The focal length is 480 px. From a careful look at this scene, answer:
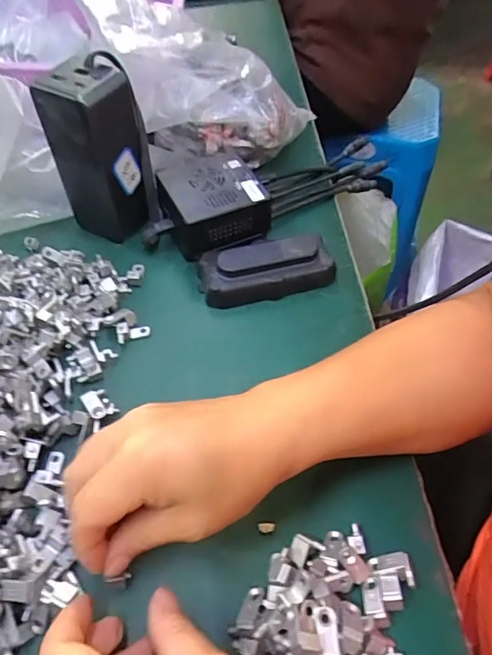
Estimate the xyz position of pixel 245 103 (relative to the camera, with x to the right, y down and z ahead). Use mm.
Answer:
(-1, -198, 422)

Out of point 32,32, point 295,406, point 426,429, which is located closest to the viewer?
point 295,406

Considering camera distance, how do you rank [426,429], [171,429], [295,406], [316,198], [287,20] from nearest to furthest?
[171,429], [295,406], [426,429], [316,198], [287,20]

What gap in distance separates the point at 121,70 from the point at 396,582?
0.375 meters

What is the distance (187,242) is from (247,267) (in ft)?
0.186

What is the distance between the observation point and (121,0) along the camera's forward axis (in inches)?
15.96

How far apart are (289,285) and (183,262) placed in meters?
0.098

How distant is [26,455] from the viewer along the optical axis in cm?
29.2

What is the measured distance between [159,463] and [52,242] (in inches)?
11.31

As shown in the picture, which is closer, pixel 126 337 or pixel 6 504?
pixel 6 504

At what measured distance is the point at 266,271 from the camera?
37.6 cm

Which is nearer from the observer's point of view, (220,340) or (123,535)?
(123,535)

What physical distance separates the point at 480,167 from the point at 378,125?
0.875 m

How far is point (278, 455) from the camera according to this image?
233 mm

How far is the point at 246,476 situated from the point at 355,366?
0.320 ft

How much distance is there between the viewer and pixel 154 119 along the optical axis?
16.22 inches

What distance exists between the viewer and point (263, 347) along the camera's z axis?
368mm

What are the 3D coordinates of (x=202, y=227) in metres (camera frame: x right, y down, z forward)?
(-0.034, -0.080, 0.379)

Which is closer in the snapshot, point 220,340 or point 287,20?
point 220,340

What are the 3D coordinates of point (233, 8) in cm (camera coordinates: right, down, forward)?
(-1.7, -42.9, 64.1)

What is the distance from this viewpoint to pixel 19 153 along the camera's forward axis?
16.05 inches

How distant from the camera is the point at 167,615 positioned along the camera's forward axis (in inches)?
8.63

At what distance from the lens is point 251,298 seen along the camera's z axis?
0.381 metres
